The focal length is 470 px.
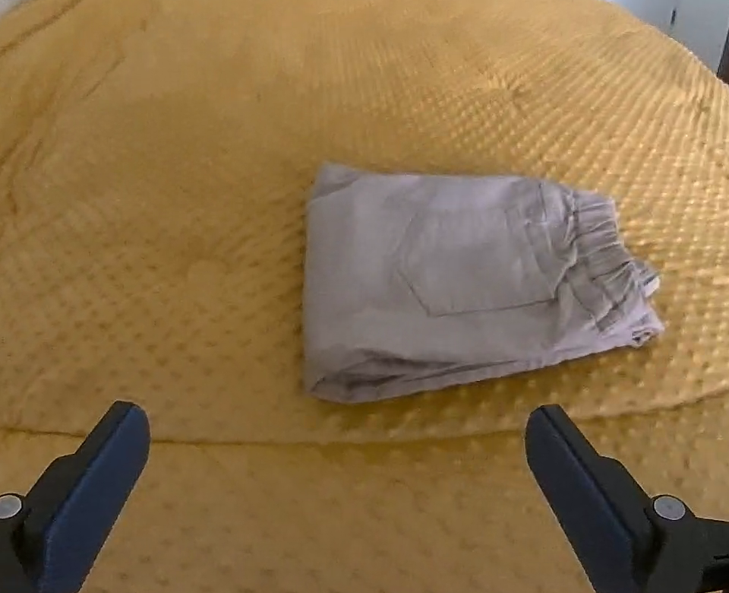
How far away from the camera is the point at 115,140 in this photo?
553mm

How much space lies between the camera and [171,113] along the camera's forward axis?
1.944 feet

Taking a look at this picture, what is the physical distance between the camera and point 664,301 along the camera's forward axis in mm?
371

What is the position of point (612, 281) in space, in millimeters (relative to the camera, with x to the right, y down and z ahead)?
(215, -11, 363)

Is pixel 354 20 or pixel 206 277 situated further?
pixel 354 20

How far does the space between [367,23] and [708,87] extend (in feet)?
2.45

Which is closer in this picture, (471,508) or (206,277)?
(471,508)

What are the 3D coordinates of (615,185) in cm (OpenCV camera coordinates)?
(29.9, -12.6, 48.3)

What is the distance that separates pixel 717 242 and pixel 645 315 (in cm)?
19.9

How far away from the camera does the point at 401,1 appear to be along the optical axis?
36.54 inches

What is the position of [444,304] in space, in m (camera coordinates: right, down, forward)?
(0.063, 0.006, 0.360)

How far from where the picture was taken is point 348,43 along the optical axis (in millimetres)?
758

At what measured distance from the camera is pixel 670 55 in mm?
814

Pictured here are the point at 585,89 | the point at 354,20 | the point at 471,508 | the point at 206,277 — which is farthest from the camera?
the point at 354,20

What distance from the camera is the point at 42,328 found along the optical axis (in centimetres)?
35.0

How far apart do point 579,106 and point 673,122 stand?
6.93 inches

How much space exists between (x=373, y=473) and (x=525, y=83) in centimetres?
63.4

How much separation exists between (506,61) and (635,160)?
0.32m

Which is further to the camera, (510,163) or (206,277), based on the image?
(510,163)

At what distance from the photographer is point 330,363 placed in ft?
1.06

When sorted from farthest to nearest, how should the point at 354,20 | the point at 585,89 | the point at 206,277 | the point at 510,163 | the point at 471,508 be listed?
the point at 354,20
the point at 585,89
the point at 510,163
the point at 206,277
the point at 471,508

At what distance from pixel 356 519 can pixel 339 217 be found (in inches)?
10.43

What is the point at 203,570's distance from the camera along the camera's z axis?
0.770 ft
